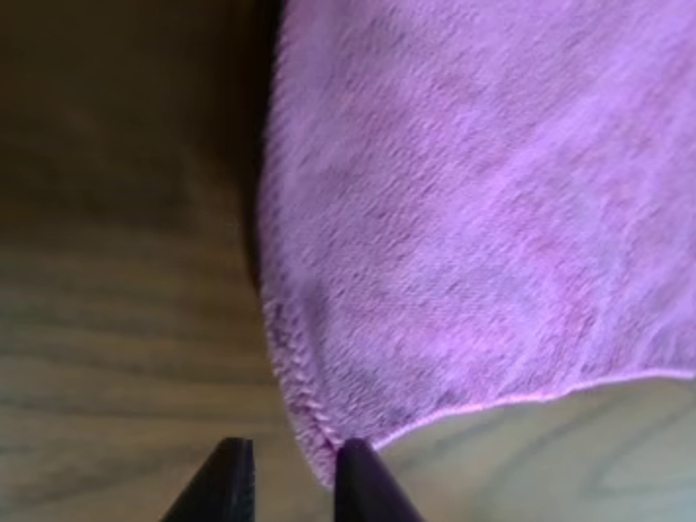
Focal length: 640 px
[request] To have my jaws aim straight at the mauve cloth at (565,53), which way in my camera view: up or down?
[reply] up
[request] Along the gripper's forward direction, how far do the fingertips have left to the mauve cloth at (565,53)? [centimetres] Round it. Spell it out.
[reply] ten centimetres
[request] How far do I need to slide sideways to line up with the mauve cloth at (565,53)? [centimetres] Round it. Spell it out.
[reply] right by seven centimetres
